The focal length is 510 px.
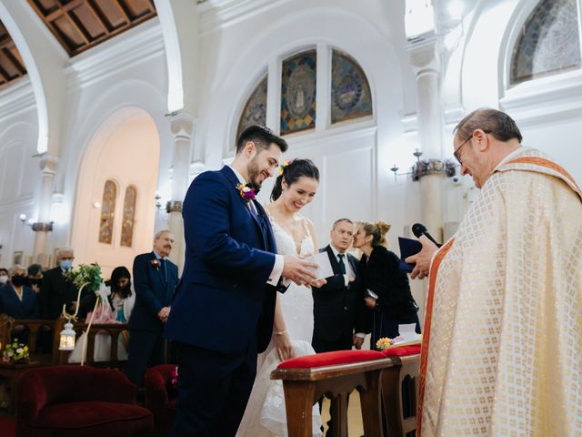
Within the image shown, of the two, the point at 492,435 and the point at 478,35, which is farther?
the point at 478,35

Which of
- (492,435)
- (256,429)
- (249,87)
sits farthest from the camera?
(249,87)

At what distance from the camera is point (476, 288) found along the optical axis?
5.31 ft

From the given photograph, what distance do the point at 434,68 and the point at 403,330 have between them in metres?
4.76

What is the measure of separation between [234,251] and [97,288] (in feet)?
12.4

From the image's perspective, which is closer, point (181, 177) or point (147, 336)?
point (147, 336)

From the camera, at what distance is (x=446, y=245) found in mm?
1905

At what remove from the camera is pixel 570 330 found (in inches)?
60.0

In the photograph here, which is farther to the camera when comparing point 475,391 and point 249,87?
point 249,87

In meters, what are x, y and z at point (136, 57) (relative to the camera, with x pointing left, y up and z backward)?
(3.58, 3.73, -11.78)

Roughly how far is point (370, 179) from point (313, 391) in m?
6.36

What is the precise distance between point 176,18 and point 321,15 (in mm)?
3035

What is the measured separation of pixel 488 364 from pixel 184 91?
946 centimetres

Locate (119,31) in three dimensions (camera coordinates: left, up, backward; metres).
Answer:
(4.02, 4.38, -11.90)

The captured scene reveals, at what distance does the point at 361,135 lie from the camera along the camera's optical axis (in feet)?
26.2

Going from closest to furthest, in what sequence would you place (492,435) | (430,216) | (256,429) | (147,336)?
1. (492,435)
2. (256,429)
3. (147,336)
4. (430,216)

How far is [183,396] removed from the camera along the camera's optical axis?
194cm

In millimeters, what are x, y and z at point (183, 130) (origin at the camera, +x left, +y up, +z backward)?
(2138, 1741, -10062)

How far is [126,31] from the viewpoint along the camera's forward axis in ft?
38.4

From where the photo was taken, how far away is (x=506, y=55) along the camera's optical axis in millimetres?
6824

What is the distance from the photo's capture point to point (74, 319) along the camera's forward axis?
198 inches

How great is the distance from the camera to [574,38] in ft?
20.9

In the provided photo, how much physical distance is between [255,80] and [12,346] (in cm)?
650
